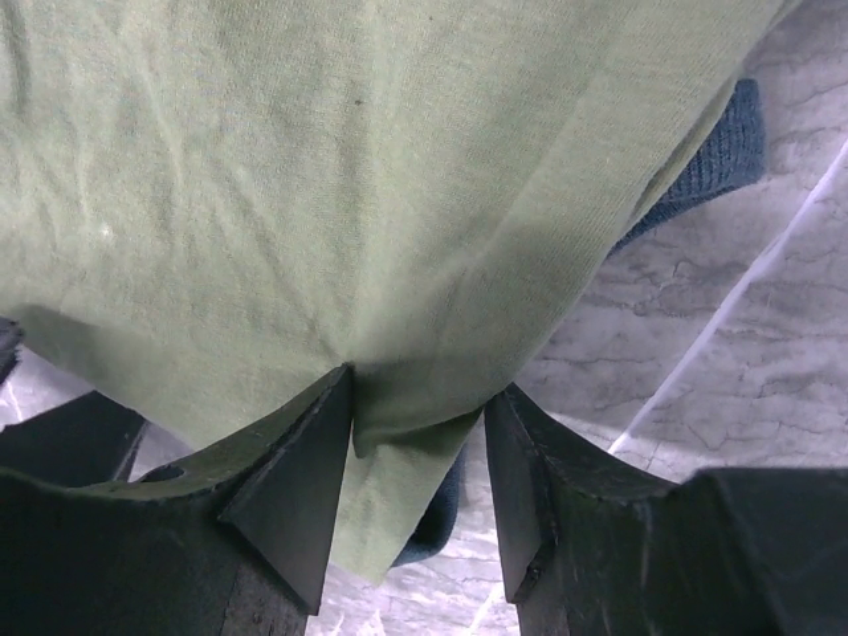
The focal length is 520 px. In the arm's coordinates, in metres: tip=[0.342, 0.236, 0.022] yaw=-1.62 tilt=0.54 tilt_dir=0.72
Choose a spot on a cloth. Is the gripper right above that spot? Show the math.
Cloth: at (260, 195)
Going straight down, the gripper lands at: (415, 379)
Error right in the picture ≈ -0.052 m
Error up in the picture ≈ 0.046 m
Picture right, in the arm's axes = (cos(yaw), sin(yaw)) = (cos(-1.62), sin(-1.62)) = (-0.049, -0.999)
Picture up, in the arm's axes = (-sin(yaw), cos(yaw)) = (0.999, -0.049)
Move = error right × picture right + error up × picture up = -0.052 × (-0.049, -0.999) + 0.046 × (0.999, -0.049) = (0.049, 0.050) m
New position = tip + move = (0.342, 0.236) + (0.049, 0.050) = (0.391, 0.286) m
Distance to move = √(0.049² + 0.050²) = 0.070 m
Lined up (within 0.02 m)? 0.070 ≥ 0.02, so no
